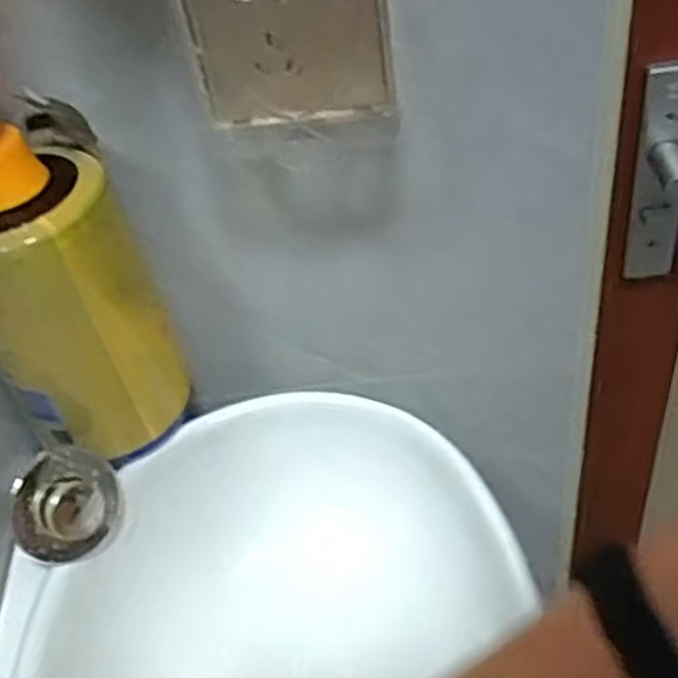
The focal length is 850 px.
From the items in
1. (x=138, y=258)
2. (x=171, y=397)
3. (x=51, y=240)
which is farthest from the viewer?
(x=171, y=397)

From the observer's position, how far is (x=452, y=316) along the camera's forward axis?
0.561 metres

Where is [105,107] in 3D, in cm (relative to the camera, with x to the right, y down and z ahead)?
(-11.7, -11.8, 44.4)

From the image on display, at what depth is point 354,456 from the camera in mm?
523

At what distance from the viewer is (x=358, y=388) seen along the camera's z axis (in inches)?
23.94

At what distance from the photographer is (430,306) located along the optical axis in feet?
1.816

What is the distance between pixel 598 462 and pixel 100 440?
478 millimetres

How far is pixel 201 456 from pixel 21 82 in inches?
8.83

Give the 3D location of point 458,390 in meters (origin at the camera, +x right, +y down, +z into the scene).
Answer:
(0.088, 0.038, 0.618)

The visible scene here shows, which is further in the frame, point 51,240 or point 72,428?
point 72,428

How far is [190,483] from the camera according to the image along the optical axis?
513mm

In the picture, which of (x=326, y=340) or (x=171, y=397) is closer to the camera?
(x=171, y=397)

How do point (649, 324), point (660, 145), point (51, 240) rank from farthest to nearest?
point (649, 324), point (660, 145), point (51, 240)

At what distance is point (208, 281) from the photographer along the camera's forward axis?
0.534 m

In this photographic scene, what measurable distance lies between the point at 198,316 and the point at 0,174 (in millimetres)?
173

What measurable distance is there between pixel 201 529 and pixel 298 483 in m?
0.063

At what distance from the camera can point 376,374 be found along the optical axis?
0.599 metres

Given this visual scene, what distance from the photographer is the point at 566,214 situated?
19.41 inches

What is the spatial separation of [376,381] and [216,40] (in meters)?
0.275

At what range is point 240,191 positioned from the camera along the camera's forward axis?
0.480 m

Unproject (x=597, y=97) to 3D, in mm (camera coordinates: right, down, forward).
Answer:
(142, -132, 457)

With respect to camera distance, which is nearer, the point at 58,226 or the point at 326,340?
the point at 58,226

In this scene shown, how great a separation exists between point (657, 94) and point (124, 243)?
0.355 m
